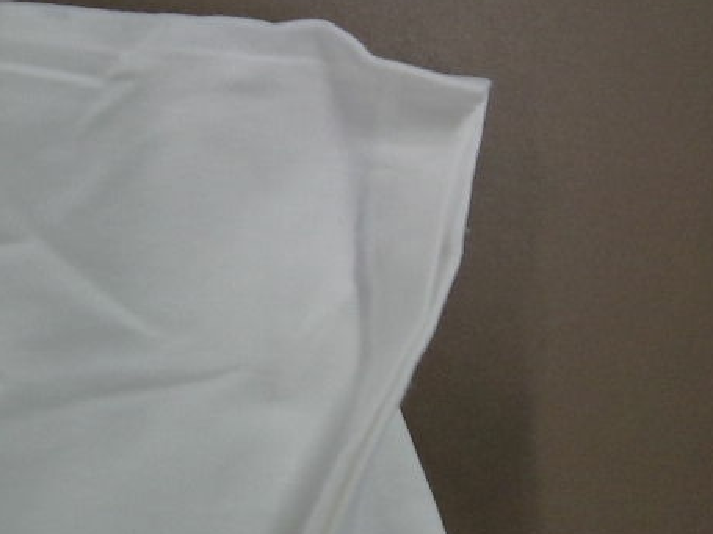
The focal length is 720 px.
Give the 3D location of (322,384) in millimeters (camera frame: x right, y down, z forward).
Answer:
(-8, 27, 165)

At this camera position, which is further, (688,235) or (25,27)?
(688,235)

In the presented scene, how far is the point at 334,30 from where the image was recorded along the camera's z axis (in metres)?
0.18

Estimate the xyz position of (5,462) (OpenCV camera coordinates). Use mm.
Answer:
(-72, 40, 145)

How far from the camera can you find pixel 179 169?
0.16m

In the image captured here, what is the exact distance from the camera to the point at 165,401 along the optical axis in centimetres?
15.5

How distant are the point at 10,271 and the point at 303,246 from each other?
0.209 feet

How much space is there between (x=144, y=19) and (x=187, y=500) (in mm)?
107

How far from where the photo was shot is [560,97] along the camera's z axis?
0.654 feet

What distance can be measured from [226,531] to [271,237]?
0.212 feet

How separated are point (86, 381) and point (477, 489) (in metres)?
0.09

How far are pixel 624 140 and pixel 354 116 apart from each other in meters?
0.08

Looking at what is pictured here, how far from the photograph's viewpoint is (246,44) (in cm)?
16.5

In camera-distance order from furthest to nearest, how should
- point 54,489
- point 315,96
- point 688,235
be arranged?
point 688,235 → point 315,96 → point 54,489

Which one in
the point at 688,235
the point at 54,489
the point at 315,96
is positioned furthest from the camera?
the point at 688,235

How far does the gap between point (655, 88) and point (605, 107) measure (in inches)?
0.70

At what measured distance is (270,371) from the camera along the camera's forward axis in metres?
0.16

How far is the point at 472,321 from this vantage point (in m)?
0.18

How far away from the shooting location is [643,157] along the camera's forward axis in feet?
0.66

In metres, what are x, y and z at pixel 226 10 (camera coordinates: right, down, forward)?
(-0.033, -0.065, 0.182)

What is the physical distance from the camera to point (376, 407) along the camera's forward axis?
168mm

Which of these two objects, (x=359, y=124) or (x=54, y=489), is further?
(x=359, y=124)
